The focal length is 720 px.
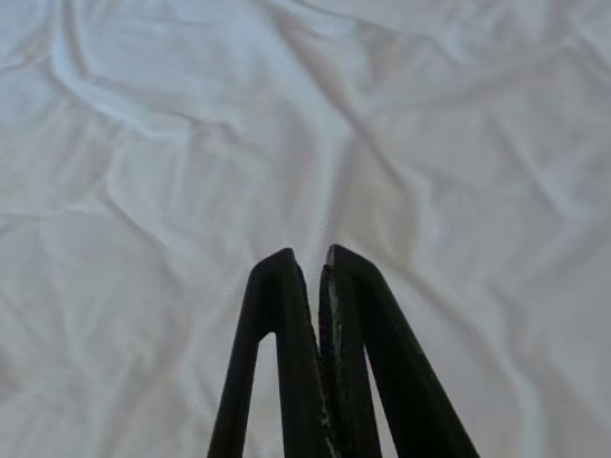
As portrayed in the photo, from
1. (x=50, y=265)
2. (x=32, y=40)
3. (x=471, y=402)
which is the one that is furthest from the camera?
(x=32, y=40)

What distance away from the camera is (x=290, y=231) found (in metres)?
0.602

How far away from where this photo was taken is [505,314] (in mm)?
533

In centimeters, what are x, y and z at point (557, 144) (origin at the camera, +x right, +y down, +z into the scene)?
(20.1, -6.6, 59.7)

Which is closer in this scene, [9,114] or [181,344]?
[181,344]

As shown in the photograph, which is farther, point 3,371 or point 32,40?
point 32,40

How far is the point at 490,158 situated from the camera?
602 millimetres

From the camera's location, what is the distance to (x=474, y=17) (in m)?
0.676

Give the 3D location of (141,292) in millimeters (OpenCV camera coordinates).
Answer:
(-140, 54, 604)

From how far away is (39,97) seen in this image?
2.455 ft

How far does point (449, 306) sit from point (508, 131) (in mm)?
164

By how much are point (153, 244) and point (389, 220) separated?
0.669ft

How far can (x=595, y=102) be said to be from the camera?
61.1cm

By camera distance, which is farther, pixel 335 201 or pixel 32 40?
pixel 32 40

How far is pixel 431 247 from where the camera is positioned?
0.571 m

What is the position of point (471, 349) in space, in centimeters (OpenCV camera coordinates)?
(12.0, 8.8, 52.4)

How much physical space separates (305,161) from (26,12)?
407mm

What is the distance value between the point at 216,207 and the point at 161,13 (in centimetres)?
25.7

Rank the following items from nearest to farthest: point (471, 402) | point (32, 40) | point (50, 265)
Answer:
point (471, 402) → point (50, 265) → point (32, 40)

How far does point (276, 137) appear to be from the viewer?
2.145ft

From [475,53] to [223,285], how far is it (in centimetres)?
30.0

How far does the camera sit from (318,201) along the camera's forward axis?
0.612 meters

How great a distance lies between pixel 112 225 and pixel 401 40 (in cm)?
31.1
